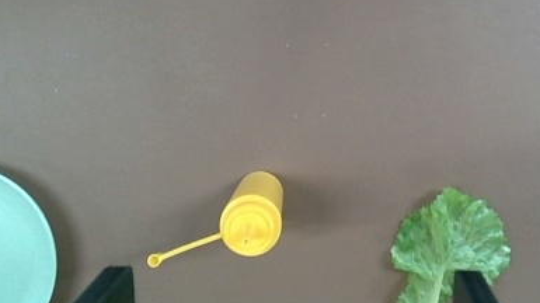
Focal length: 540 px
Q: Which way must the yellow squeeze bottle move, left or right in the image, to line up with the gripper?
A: right
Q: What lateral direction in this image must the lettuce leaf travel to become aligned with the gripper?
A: left
